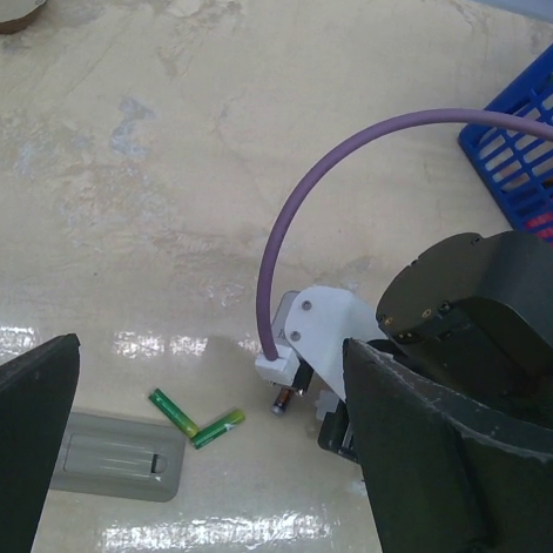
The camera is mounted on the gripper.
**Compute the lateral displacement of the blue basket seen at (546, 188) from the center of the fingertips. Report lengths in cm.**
Right: 31.4cm

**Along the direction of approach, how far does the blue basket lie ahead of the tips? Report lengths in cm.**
27.4cm

